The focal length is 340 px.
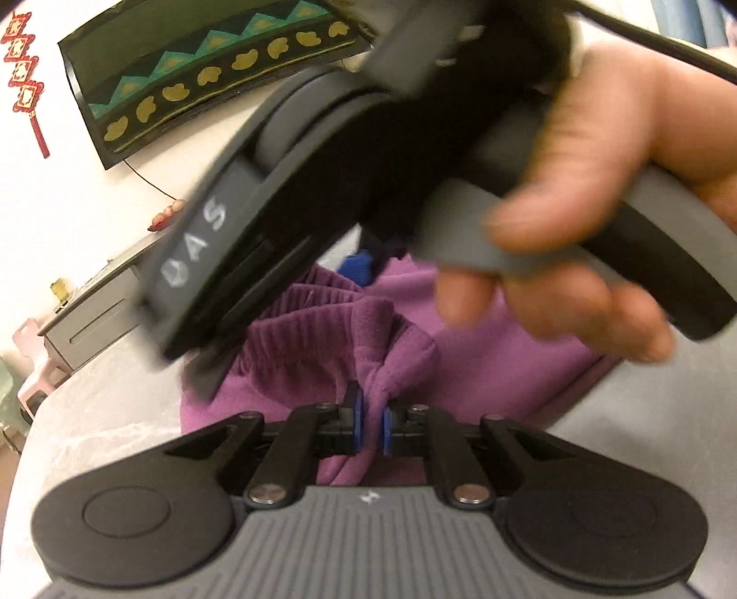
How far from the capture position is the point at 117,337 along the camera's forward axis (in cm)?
124.3

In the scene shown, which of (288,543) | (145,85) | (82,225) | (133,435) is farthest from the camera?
(82,225)

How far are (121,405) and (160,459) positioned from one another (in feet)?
1.086

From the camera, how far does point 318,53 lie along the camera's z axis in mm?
1301

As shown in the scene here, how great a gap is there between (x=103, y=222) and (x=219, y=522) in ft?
6.171

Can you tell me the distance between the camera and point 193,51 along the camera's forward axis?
1049 millimetres

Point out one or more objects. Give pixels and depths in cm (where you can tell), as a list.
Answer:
- black patterned hanging [207, 78]: 114.6 cm
- purple knit garment [498, 360]
- ribbed hem [300, 332]

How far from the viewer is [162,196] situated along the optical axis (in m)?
1.391

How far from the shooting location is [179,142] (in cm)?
131.0

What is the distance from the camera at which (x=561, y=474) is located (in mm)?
61

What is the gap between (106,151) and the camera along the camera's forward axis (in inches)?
42.66

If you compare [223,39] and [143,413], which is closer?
[143,413]

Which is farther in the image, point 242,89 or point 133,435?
point 242,89

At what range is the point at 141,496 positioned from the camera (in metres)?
0.051

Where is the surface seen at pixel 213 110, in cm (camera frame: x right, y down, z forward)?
(-76.0, -97.5, 131.0)

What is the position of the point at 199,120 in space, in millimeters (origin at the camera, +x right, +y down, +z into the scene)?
(-824, -926, 1302)

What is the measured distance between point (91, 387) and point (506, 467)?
0.513 meters

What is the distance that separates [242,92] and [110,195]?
816 mm
